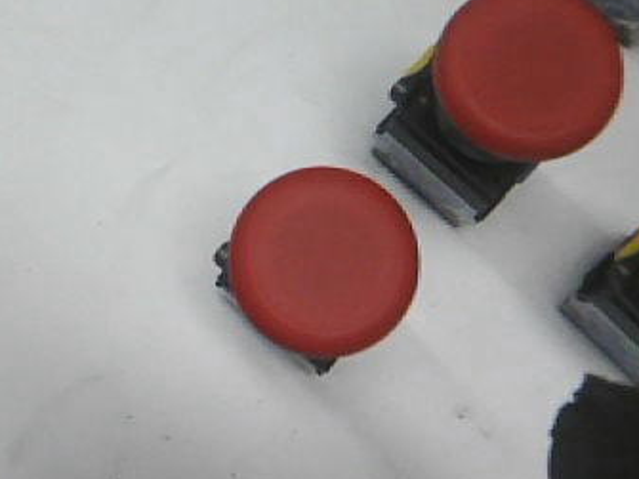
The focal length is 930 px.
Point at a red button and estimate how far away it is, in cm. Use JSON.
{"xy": [323, 241], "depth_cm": 18.5}
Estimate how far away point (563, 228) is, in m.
0.260
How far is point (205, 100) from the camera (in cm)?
26.7
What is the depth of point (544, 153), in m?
0.190
